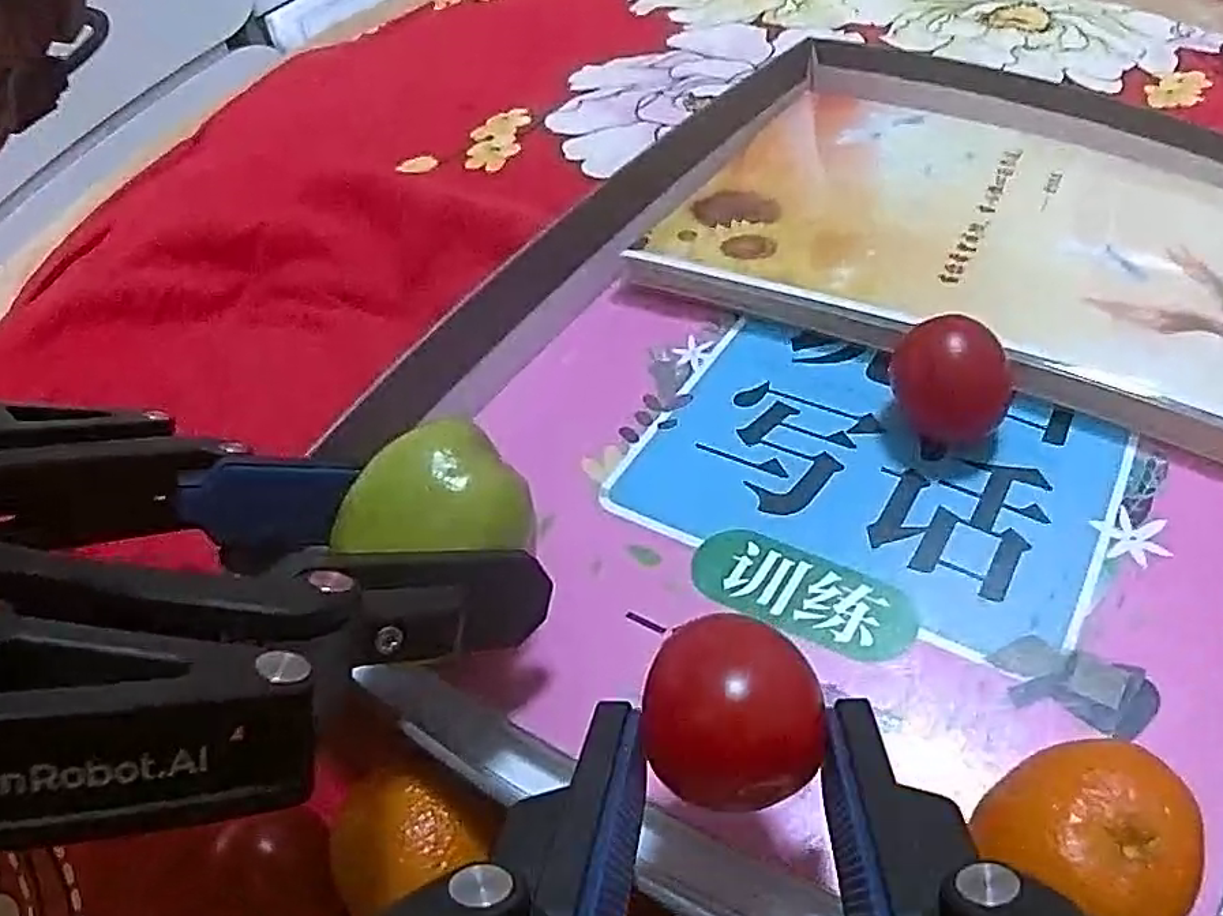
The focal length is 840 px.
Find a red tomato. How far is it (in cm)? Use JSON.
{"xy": [732, 713], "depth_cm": 10.8}
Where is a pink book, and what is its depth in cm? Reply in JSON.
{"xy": [1197, 579], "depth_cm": 17.1}
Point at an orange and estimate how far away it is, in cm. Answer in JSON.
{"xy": [1090, 830], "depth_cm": 10.9}
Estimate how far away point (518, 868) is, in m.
0.08
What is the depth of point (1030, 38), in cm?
35.2
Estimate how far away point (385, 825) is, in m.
0.13
